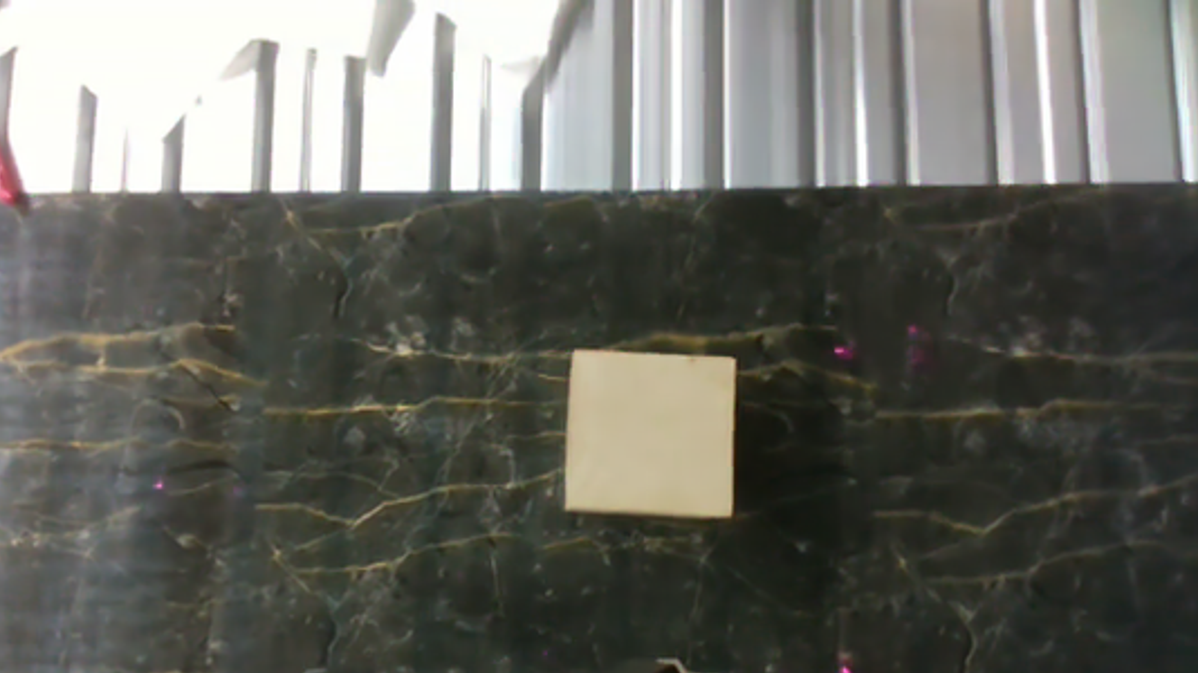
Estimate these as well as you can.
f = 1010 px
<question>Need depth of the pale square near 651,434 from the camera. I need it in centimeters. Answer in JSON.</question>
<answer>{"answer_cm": 36.8}</answer>
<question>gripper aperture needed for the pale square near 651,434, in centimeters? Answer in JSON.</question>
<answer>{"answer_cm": 6.1}</answer>
